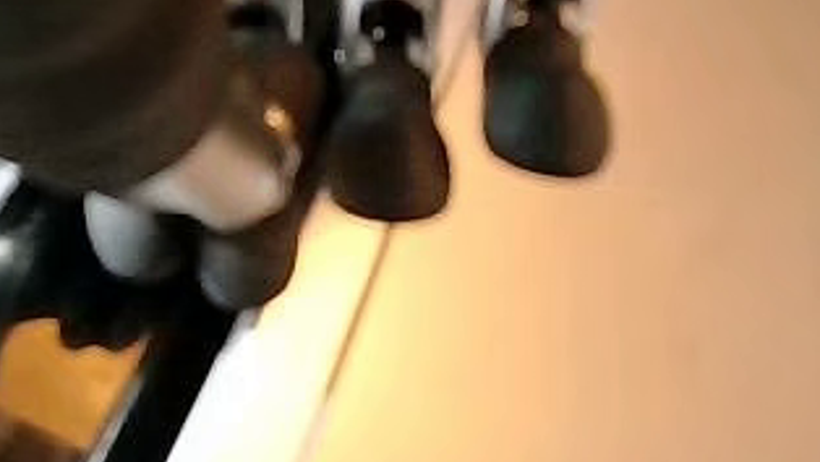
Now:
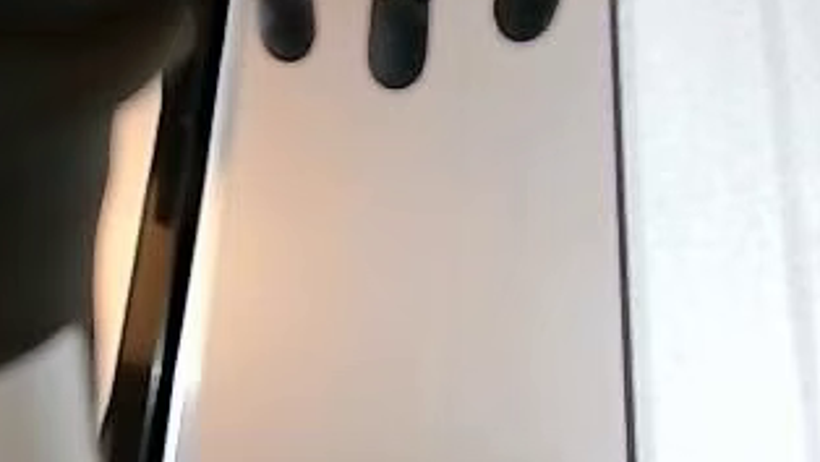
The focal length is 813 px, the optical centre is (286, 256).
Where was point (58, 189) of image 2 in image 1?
on the gripper
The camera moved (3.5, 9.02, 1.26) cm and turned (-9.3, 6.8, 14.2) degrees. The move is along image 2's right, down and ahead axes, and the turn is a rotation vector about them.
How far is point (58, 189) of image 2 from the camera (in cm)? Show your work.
In image 1: it moves with the camera, so can't triangulate
Depth: about 6.5 cm
